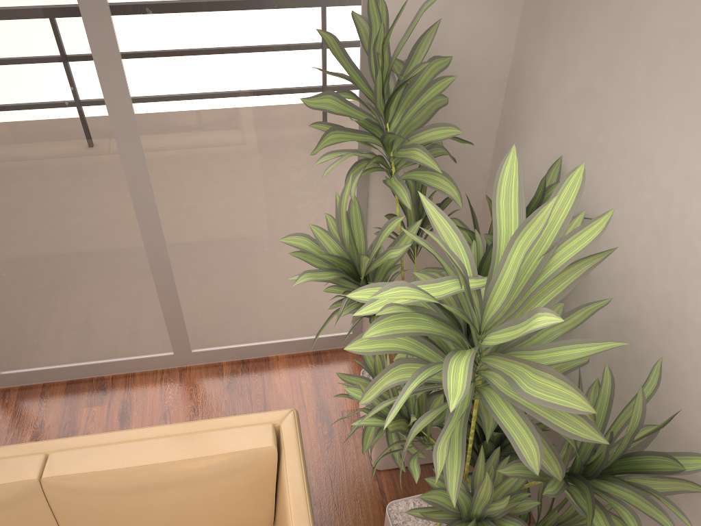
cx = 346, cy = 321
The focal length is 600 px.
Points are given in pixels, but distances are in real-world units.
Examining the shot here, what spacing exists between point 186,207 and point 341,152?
851 millimetres

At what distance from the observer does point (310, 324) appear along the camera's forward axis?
3.43 metres

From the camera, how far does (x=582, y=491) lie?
156cm

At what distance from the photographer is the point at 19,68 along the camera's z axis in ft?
7.35

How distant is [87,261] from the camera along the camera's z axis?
288 centimetres

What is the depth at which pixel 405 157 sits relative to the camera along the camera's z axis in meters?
2.04

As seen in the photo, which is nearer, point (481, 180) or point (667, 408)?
point (667, 408)

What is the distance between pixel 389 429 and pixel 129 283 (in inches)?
73.8

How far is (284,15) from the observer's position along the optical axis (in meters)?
2.27

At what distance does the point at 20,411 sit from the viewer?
3254 millimetres

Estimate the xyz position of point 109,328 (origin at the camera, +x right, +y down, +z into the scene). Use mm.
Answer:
(-1248, 35, 3192)

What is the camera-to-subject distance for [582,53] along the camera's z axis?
6.66 ft

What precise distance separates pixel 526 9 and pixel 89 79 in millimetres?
1722

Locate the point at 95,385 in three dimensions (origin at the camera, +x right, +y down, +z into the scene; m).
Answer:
(-1.40, 0.36, 3.39)

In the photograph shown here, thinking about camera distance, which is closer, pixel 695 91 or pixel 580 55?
pixel 695 91

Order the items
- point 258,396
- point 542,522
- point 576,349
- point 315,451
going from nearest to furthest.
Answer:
1. point 576,349
2. point 542,522
3. point 315,451
4. point 258,396

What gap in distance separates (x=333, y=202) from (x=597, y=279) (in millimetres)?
1297

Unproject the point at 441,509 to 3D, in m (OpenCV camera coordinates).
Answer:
(0.29, 0.56, 1.80)

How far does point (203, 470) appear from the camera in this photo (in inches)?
83.1

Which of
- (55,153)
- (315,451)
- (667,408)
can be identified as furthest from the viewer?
(315,451)

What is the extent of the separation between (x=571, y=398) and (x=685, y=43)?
1.07 m

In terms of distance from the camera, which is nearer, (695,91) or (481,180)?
(695,91)

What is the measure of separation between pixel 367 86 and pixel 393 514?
5.57 ft
